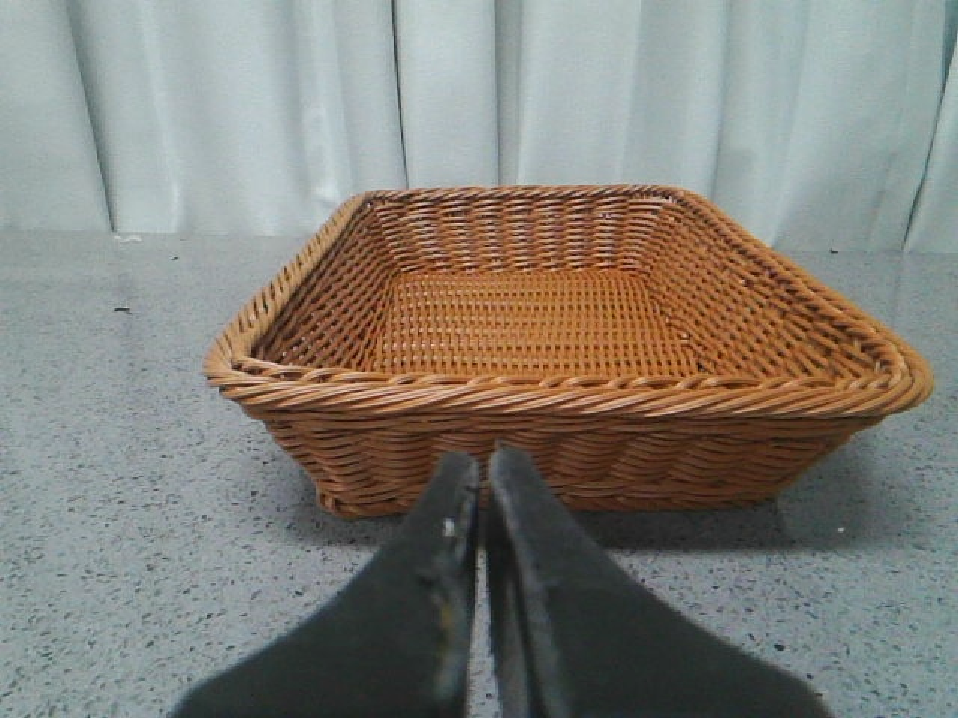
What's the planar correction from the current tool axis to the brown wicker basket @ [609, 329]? Right 0.079 m, then down 0.076 m
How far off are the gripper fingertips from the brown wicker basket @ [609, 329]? Approx. 0.316 m
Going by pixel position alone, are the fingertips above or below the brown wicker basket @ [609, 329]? Below
